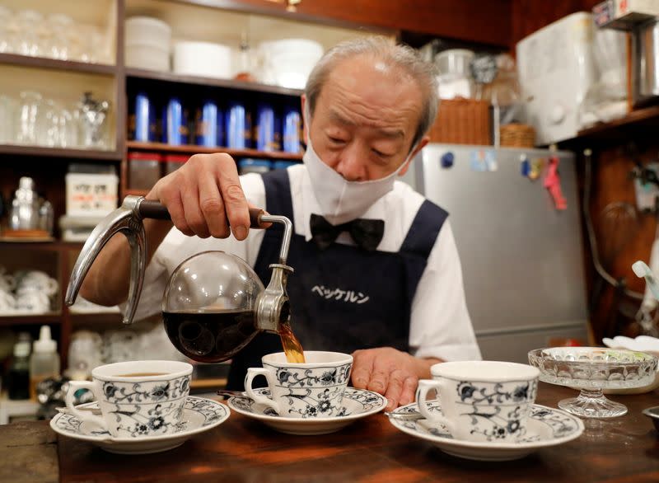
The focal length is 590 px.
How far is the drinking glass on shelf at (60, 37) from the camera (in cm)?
273.6
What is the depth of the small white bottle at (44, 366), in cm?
257.8
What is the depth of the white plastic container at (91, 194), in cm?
268.4
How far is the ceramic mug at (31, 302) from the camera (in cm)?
260.4
